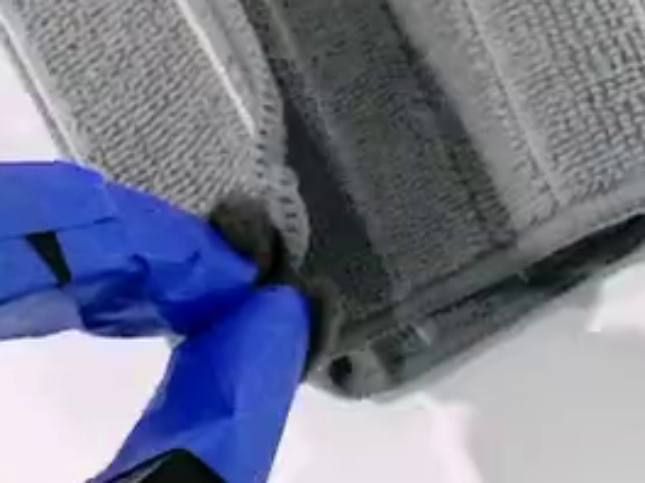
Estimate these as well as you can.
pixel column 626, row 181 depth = 6.6 inches
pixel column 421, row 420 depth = 8.7 inches
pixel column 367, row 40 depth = 7.4 inches
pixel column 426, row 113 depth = 7.2 inches
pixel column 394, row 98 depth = 7.3 inches
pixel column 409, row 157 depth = 7.3 inches
